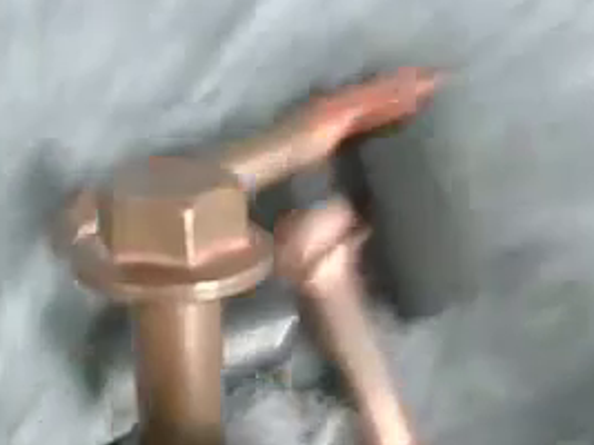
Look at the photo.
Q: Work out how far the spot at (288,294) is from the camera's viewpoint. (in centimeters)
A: Estimated at 18.4 centimeters.
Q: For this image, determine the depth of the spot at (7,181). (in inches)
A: Around 7.2 inches.
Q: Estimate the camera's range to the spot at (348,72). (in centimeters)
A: Maybe 19.9 centimeters.
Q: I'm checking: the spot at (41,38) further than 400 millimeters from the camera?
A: no
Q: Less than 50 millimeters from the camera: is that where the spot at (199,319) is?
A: no
